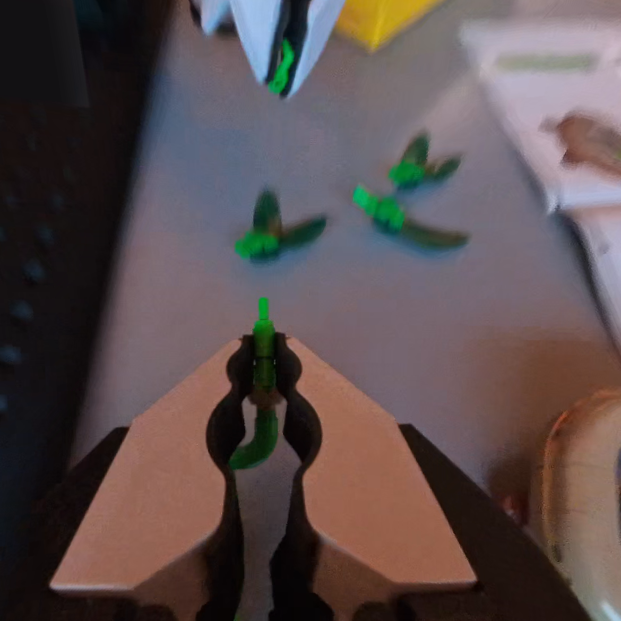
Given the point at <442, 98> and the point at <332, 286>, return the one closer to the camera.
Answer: the point at <332, 286>
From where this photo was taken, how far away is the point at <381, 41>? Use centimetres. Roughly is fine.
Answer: 37 centimeters
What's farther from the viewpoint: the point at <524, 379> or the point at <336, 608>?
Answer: the point at <524, 379>
